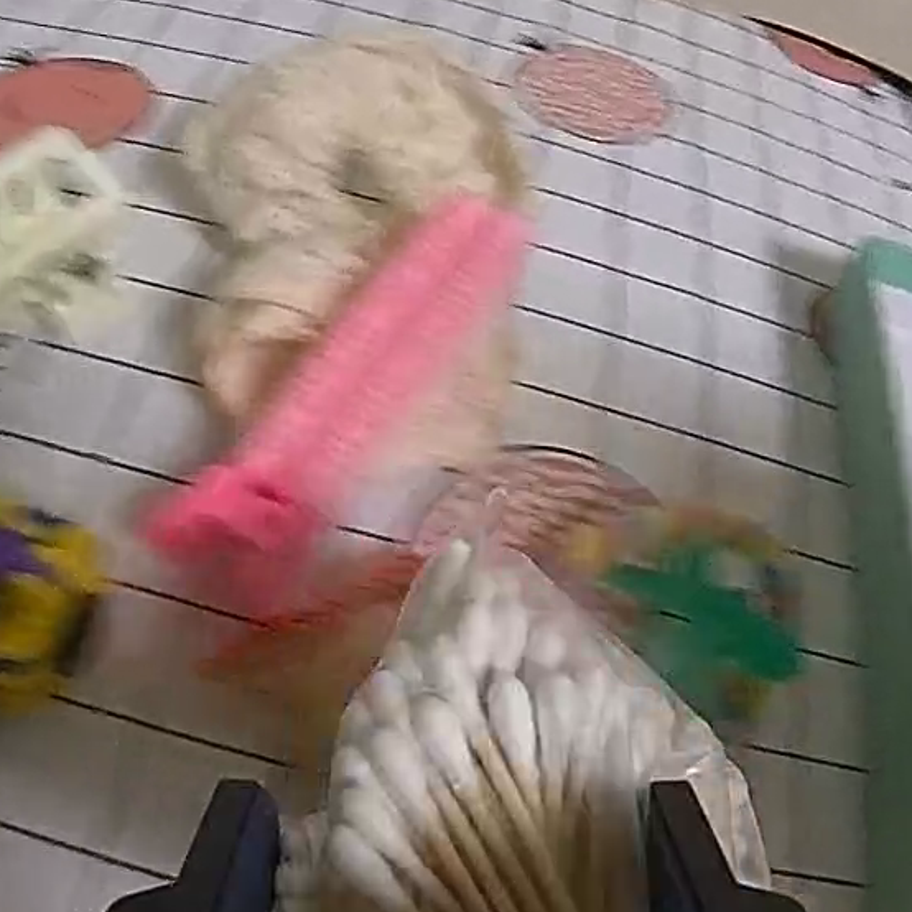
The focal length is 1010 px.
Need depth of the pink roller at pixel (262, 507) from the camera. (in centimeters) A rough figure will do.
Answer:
I'd say 20 centimeters.
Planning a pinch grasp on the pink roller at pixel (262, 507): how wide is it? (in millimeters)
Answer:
Around 24 millimeters across.
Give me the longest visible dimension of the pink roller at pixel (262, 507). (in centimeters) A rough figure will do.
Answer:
10 centimeters or so.
